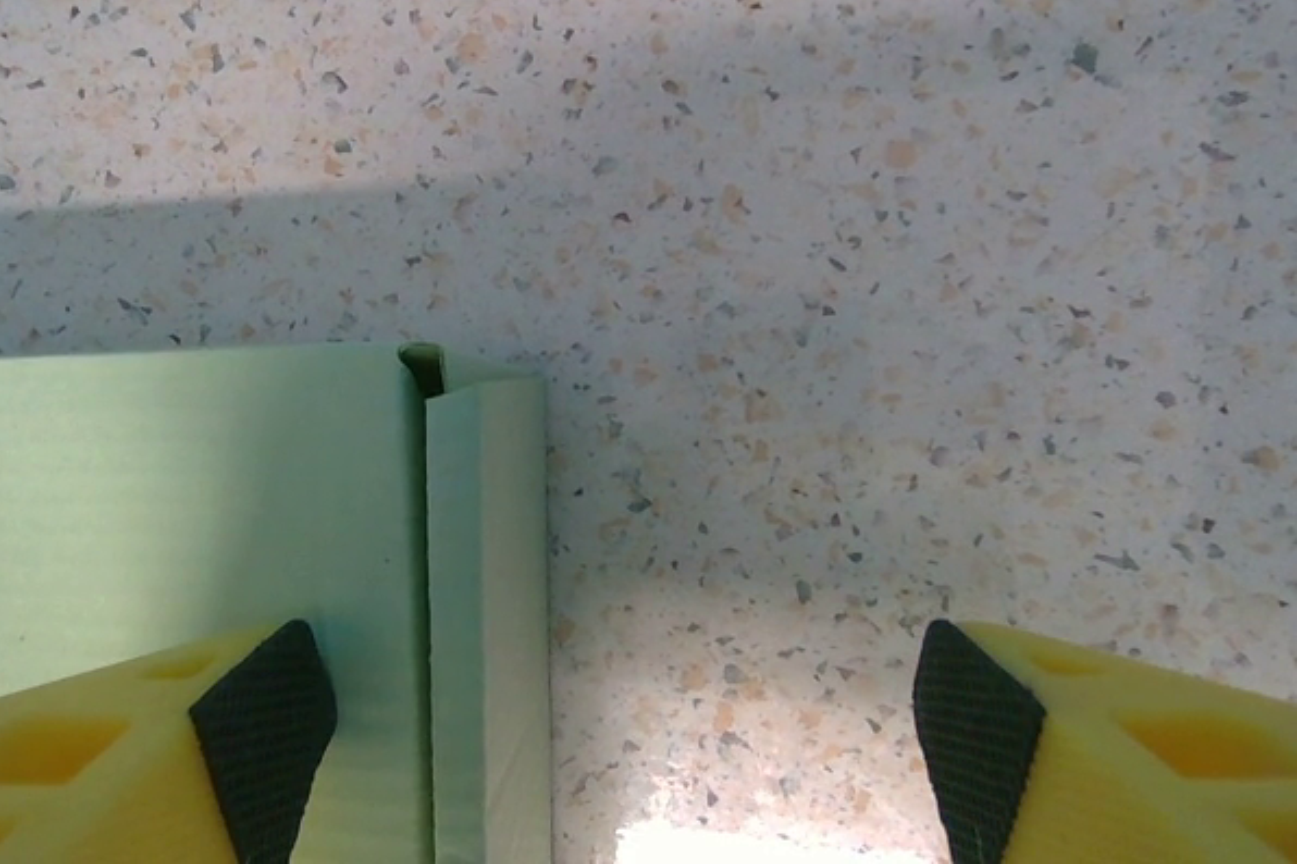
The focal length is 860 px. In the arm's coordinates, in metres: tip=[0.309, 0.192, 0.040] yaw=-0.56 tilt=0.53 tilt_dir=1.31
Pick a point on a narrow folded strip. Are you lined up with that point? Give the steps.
Narrow folded strip: at (486, 603)
Going straight down, the gripper lands at: (653, 595)
Offset right in the picture: about -0.015 m
Offset up in the picture: about 0.006 m
Picture right, in the arm's axes = (cos(yaw), sin(yaw)) = (cos(-0.56), sin(-0.56)) = (0.847, -0.531)
Picture up, in the arm's axes = (-sin(yaw), cos(yaw)) = (0.531, 0.847)
Move = offset right * picture right + offset up * picture up = -0.015 * (0.847, -0.531) + 0.006 * (0.531, 0.847) = (-0.010, 0.013) m
Target = tip + move = (0.309, 0.192) + (-0.010, 0.013) = (0.299, 0.205) m
Distance to move = sqrt((-0.010)^2 + 0.013^2) = 0.016 m
Lined up (within 0.02 m)? 0.016 < 0.02, so yes
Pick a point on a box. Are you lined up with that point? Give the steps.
Box: at (146, 516)
Going straight down, the gripper lands at: (653, 595)
Offset right in the picture: about -0.058 m
Offset up in the picture: about 0.015 m
Picture right, in the arm's axes = (cos(yaw), sin(yaw)) = (cos(-0.56), sin(-0.56)) = (0.847, -0.531)
Picture up, in the arm's axes = (-sin(yaw), cos(yaw)) = (0.531, 0.847)
Move = offset right * picture right + offset up * picture up = -0.058 * (0.847, -0.531) + 0.015 * (0.531, 0.847) = (-0.041, 0.044) m
Target = tip + move = (0.309, 0.192) + (-0.041, 0.044) = (0.268, 0.236) m
Distance to move = sqrt((-0.041)^2 + 0.044^2) = 0.060 m
Lined up (within 0.02 m)? 0.060 >= 0.02, so no
